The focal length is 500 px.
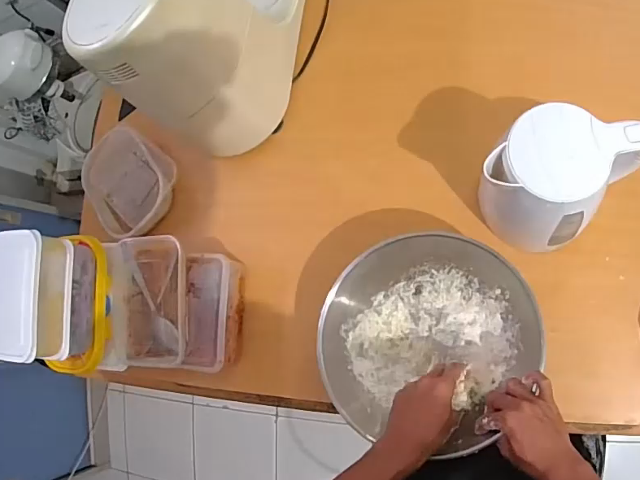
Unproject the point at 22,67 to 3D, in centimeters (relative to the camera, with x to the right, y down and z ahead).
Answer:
(-78.8, -47.9, 109.1)

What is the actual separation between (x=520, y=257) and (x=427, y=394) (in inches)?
9.23

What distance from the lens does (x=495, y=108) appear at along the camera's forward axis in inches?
26.04

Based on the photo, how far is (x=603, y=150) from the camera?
16.72 inches

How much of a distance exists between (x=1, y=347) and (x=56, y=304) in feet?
0.302

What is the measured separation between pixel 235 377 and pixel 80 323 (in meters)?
0.244

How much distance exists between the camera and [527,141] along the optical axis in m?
0.449

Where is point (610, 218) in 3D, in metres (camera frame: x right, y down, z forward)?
(0.389, -0.042, 0.600)

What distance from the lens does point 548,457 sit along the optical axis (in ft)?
1.442

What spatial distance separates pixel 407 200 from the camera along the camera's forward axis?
2.245ft

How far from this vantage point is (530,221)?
61.7 centimetres

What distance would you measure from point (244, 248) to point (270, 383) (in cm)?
20.2

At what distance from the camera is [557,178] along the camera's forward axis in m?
0.439

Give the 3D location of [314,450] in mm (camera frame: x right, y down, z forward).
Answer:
(-28, 624, 1405)

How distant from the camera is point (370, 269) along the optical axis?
66.1 cm

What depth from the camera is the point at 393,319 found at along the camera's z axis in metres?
0.664
